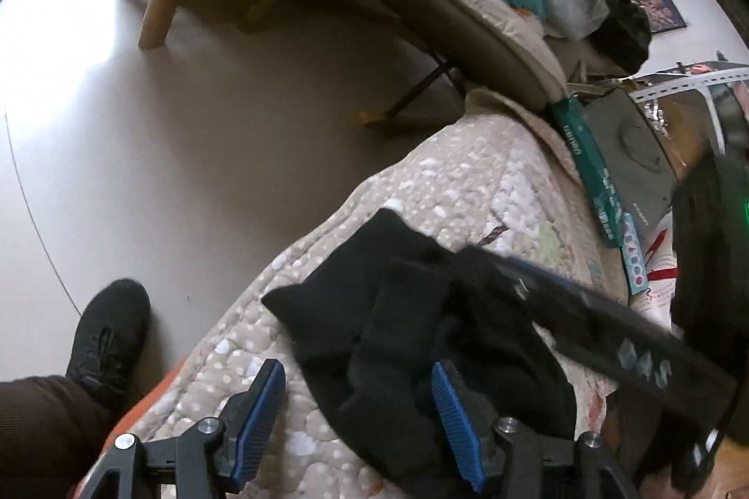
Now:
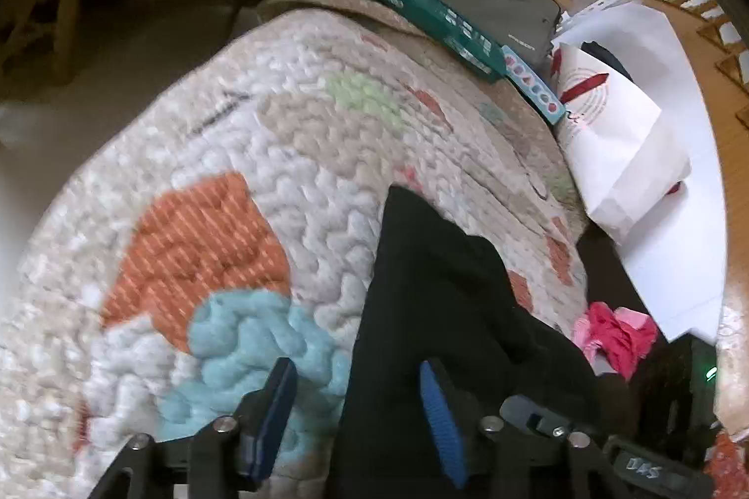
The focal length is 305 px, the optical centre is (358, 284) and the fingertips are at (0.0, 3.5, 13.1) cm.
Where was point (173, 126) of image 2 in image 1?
[460, 225]
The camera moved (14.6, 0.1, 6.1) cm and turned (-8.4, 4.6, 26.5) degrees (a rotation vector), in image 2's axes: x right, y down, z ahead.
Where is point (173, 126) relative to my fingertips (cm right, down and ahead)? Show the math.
Same point in image 1: (460, 225)
Lens distortion: too large to triangulate
Depth by eye: about 15.1 cm
Right of the camera: about -12.0 cm
Down from the camera: about -10.2 cm
Offset = (right, down, depth) - fingertips = (-12.0, -10.2, 15.1) - (0.0, 3.5, 13.1) = (-12.0, -13.7, 2.0) cm
Between the fingers? no
